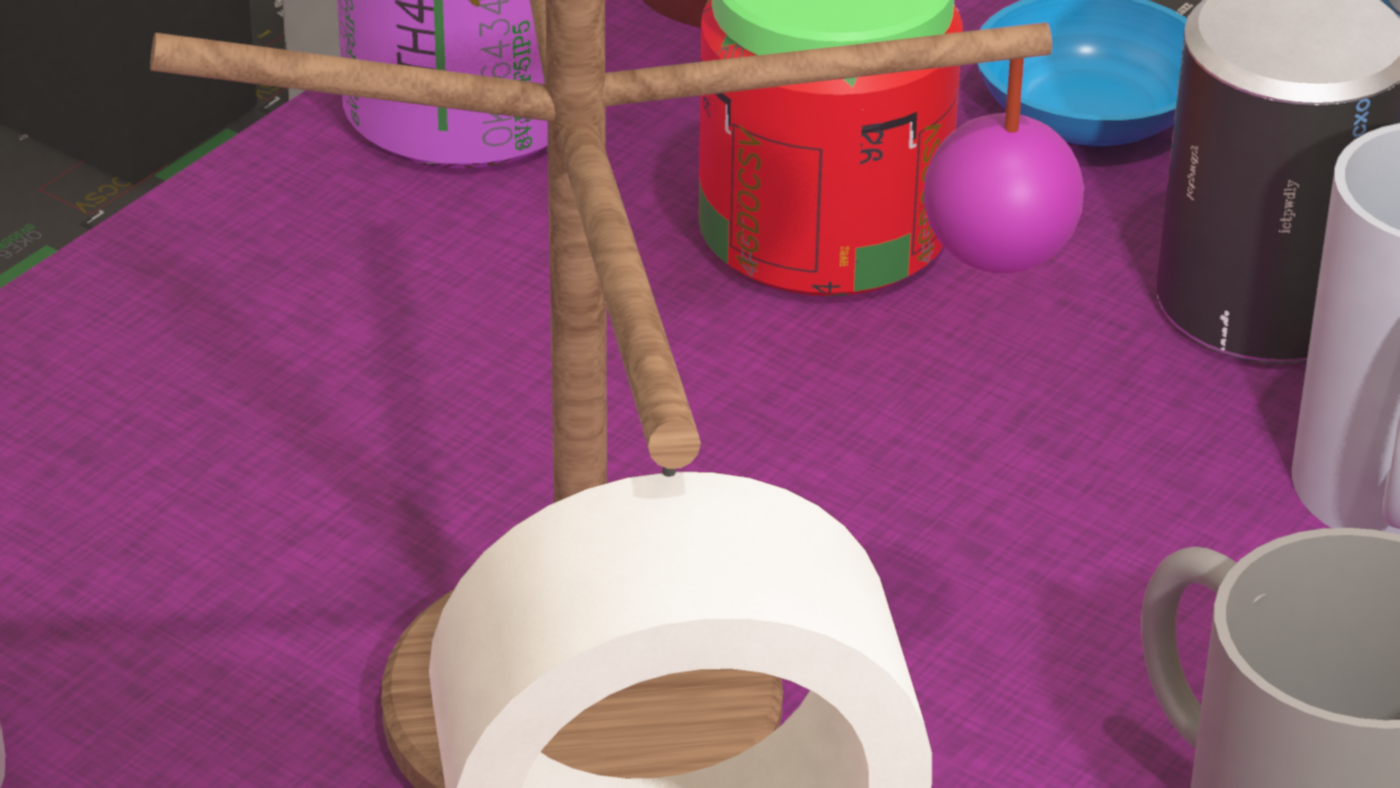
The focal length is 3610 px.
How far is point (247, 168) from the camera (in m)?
1.284
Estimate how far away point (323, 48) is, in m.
2.902
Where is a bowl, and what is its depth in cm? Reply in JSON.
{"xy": [1096, 68], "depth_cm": 133.4}
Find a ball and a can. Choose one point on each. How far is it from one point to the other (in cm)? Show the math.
Ball: pixel (1003, 194), depth: about 94.6 cm
Can: pixel (1266, 162), depth: about 114.8 cm
Gap across the image: about 10.3 cm
Depth gap = 114.8 - 94.6 = 20.2 cm
Distance = sqrt(gap across the image^2 + depth gap^2) = sqrt(10.3^2 + 20.2^2) = 22.7 cm
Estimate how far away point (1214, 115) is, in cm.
115.1
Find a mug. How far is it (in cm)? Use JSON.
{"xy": [1301, 644], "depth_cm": 99.7}
